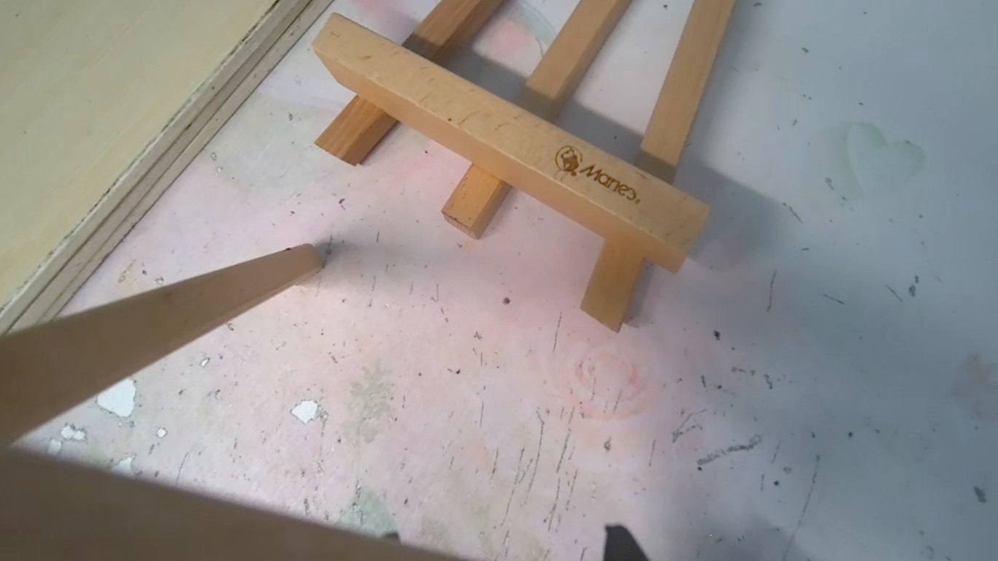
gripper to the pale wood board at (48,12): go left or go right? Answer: The answer is left.
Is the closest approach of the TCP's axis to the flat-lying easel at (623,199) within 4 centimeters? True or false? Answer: False
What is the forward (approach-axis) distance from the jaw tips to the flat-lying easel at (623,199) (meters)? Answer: Approx. 0.119 meters.
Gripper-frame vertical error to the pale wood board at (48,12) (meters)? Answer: The up/down offset of the pale wood board at (48,12) from the tool axis, in gripper coordinates, is 0.084 meters up.
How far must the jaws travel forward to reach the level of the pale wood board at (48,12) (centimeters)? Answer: The pale wood board at (48,12) is 28.4 centimeters ahead.
